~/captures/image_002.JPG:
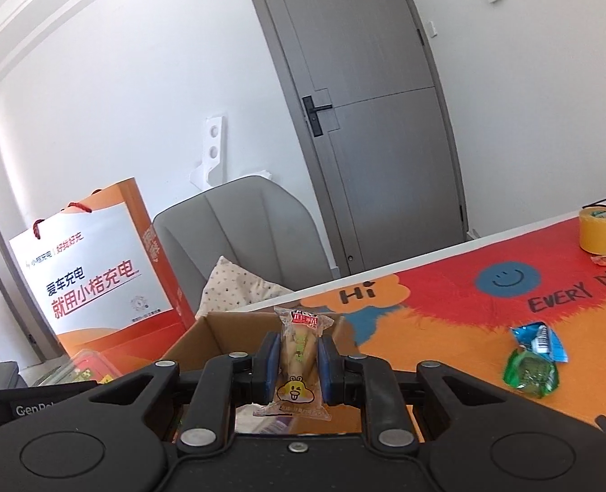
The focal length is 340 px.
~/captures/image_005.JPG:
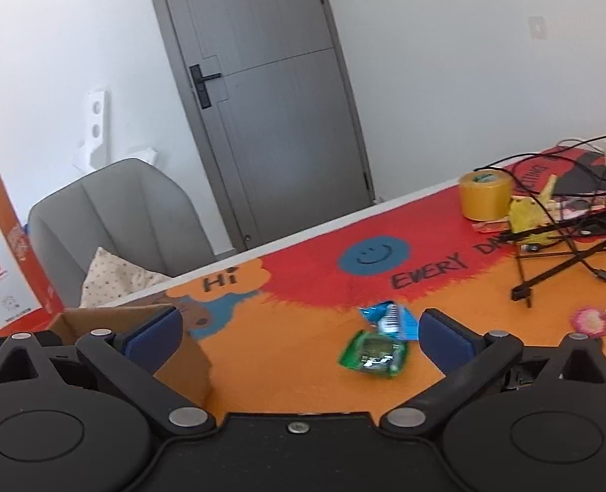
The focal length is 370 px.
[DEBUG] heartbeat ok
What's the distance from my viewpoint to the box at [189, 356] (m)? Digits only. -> 0.30
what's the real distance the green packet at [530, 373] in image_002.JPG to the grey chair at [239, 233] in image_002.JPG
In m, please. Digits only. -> 0.84
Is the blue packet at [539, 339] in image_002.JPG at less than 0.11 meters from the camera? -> nope
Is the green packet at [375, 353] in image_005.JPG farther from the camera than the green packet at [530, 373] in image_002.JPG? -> yep
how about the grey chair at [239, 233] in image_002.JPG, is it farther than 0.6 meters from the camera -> yep
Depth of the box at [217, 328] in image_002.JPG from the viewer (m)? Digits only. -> 0.33
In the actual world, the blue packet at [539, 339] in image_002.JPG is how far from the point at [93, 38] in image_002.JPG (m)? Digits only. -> 2.47
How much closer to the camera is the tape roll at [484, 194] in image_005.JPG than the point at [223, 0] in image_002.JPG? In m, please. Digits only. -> 1.06
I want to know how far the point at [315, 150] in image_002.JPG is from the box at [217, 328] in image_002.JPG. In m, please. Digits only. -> 1.62
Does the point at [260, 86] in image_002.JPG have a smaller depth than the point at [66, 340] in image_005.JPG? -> nope
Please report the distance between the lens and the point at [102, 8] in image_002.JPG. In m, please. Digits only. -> 1.47
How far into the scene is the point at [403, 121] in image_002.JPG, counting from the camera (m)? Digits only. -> 1.75
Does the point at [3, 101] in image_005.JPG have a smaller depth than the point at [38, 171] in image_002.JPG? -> yep
